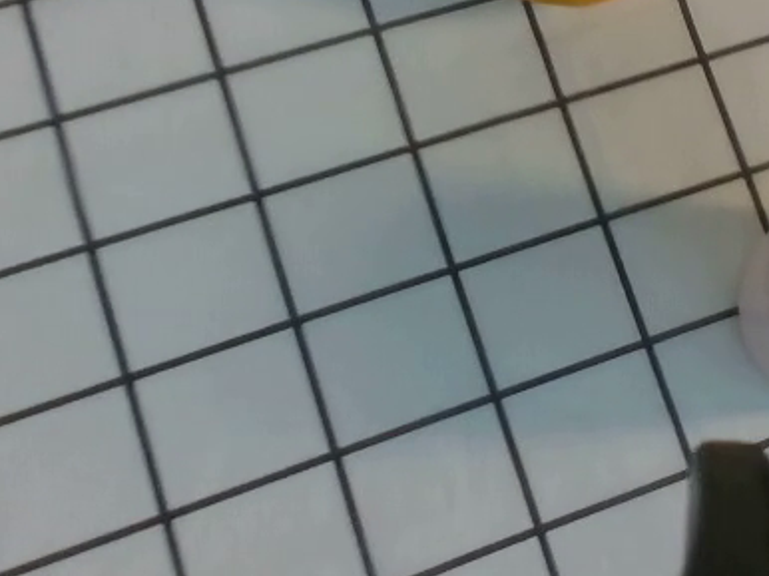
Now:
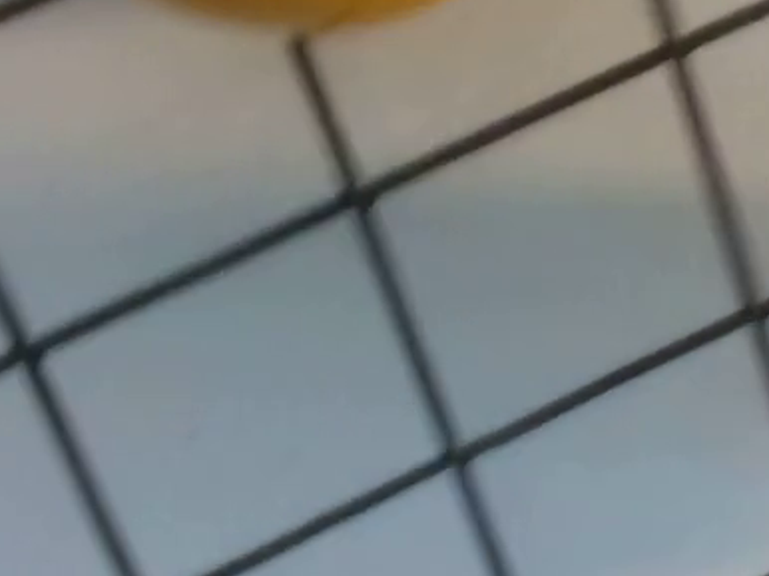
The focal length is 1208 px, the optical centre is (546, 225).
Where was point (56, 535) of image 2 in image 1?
[391, 280]
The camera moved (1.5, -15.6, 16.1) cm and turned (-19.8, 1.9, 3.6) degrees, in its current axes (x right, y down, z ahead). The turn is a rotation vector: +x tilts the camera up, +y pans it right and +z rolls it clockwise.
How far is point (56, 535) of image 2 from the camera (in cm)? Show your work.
Match in image 1: (391, 280)
Lens distortion: small
Corrected for the turn = (391, 280) rotated by (19.8, -1.9, -3.6) degrees = (332, -138)
Shift in y = -138 - 535 = -673 px
Pixels from centre = -138 - 225 = -363 px
Depth = (focal length * move down - pixels from centre * move ahead) / shift = (1208 * (-15.6) - (-363) * 16.1) / (-673) = (-18844.8 - (-5844.3)) / (-673) = -13000.5 / (-673) = 19.3 cm
